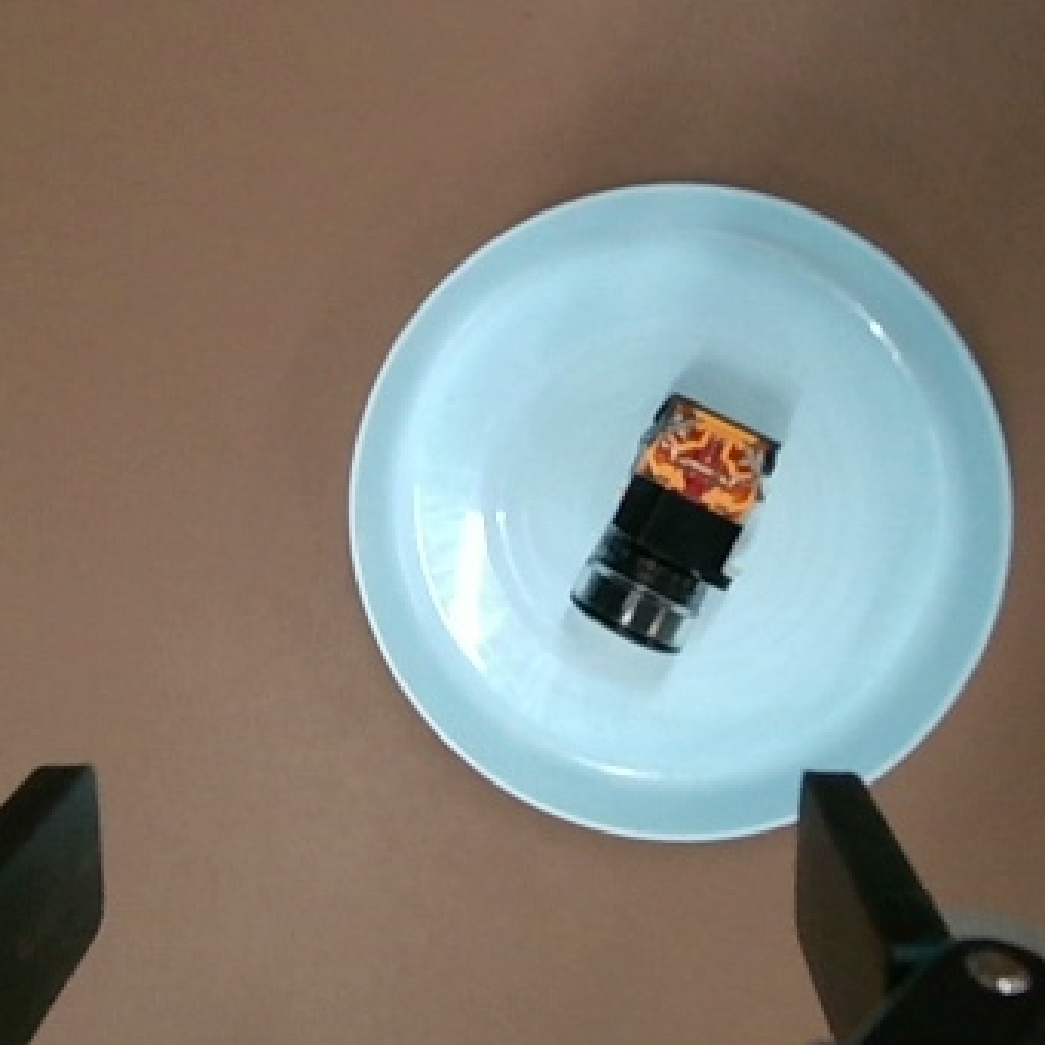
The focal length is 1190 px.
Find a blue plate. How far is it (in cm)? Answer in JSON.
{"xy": [519, 390], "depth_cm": 35.2}
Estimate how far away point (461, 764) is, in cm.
36.2
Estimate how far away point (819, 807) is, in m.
0.140
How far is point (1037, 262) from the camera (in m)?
0.345
